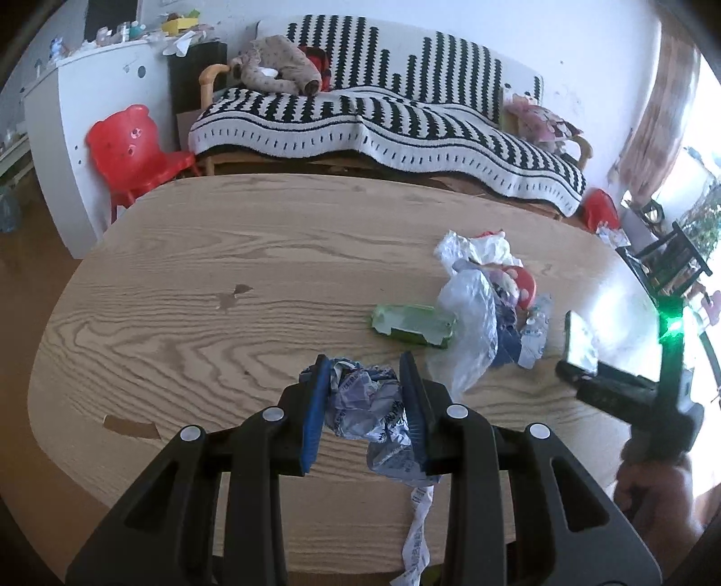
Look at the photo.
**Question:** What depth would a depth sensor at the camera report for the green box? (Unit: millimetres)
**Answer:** 244

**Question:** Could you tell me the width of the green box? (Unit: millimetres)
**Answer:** 36

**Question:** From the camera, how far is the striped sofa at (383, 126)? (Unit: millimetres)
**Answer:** 804

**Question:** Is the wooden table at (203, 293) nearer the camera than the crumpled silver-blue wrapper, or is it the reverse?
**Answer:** crumpled silver-blue wrapper

